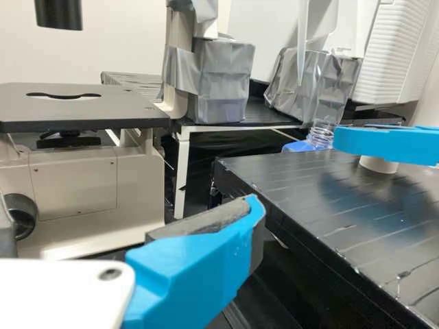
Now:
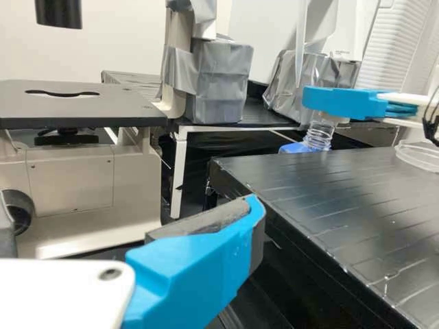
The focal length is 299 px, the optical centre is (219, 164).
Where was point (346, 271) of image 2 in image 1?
[357, 271]
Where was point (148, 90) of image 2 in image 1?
[149, 90]
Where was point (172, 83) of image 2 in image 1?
[174, 83]
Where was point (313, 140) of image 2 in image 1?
[316, 138]
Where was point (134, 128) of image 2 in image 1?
[136, 129]
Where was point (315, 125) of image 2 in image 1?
[318, 123]
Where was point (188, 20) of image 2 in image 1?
[189, 19]
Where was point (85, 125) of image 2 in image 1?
[87, 127]
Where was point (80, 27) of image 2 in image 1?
[81, 28]
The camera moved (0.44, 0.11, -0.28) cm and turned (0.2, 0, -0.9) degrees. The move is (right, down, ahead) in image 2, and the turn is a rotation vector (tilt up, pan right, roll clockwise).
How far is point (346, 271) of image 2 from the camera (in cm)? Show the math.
In image 1: (357, 271)
Lens distortion: small
With the camera's turn undone = (357, 271) rotated by (-0.2, 0, 0.9) degrees = (355, 274)
Shift in x = 355 − 346 = 9 px, too small to triangulate
Depth by eye ≈ 17.9 cm
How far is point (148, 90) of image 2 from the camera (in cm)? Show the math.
In image 1: (149, 90)
Lens distortion: small
With the camera's turn undone = (149, 90) rotated by (-0.2, 0, 0.9) degrees = (150, 90)
Shift in x = 150 − 148 = 2 px, too small to triangulate
Depth by eye ≈ 63.9 cm
